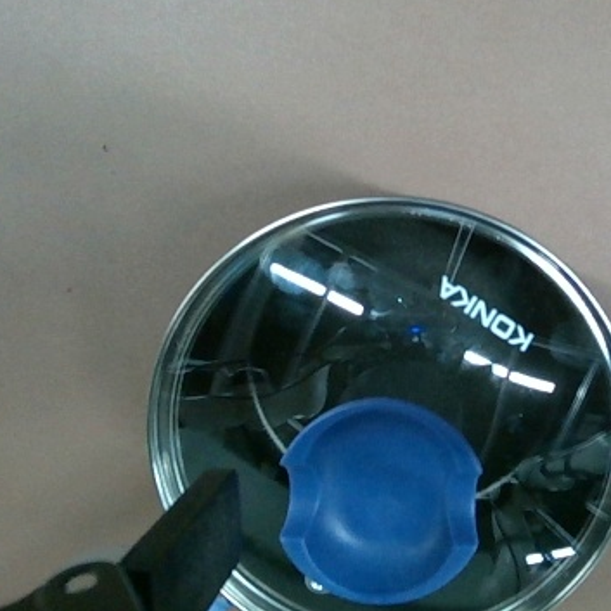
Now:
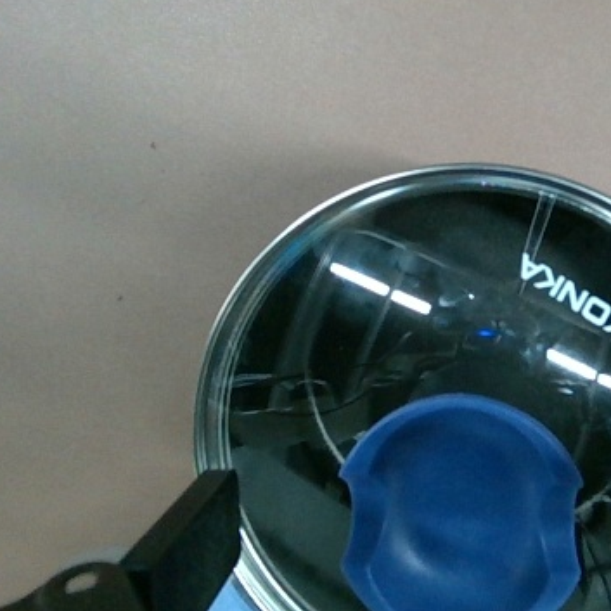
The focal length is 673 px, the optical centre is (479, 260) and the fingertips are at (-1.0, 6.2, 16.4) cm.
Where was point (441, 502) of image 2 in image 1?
[367, 486]
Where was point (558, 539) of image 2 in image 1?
[461, 516]
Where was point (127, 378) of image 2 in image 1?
[75, 363]
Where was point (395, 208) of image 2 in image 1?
[334, 230]
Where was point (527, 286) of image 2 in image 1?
[444, 304]
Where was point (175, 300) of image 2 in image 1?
[123, 293]
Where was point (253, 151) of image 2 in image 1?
[202, 158]
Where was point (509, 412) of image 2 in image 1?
[425, 414]
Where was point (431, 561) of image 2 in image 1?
[357, 534]
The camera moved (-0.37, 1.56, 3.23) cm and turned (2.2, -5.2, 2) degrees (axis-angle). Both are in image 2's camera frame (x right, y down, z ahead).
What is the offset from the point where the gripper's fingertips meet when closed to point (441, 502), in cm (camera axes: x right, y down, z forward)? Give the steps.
Match in image 1: (367, 486)
Lens distortion: small, but there's too little parallax to triangulate reliably
Depth by eye ≈ 15.9 cm
Right of the camera = (x - centre x) * depth / focal length = (441 - 479) * 15.9 / 673 = -0.9 cm
Down from the camera = (y - centre y) * depth / focal length = (502 - 260) * 15.9 / 673 = 5.7 cm
From the fingertips = (right, down, depth) - fingertips = (-0.9, 5.7, 15.9) - (-1.0, 6.2, 16.4) = (0.1, -0.5, -0.5) cm
Between the fingers? yes
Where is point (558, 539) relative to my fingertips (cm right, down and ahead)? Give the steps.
Match in image 1: (461, 516)
Lens distortion: small
With the camera's turn undone = (461, 516) rotated by (-2.2, 5.2, -2) degrees = (532, 546)
Shift in x = 532 - 558 = -26 px
Pixels from centre = 532 - 479 = 53 px
Depth = (focal length * move right - pixels from centre * move ahead) / shift = (673 * (-0.37) - 53 * 3.23) / (-26) = (-249.01 - 171.19) / (-26) = -420.2 / (-26) = 16.2 cm
Right of the camera = (x - centre x) * depth / focal length = (558 - 479) * 16.2 / 673 = 1.9 cm
Down from the camera = (y - centre y) * depth / focal length = (539 - 260) * 16.2 / 673 = 6.7 cm
From the fingertips = (right, down, depth) - fingertips = (1.9, 6.7, 16.2) - (-1.0, 6.2, 16.4) = (2.9, 0.5, -0.2) cm
Between the fingers? maybe
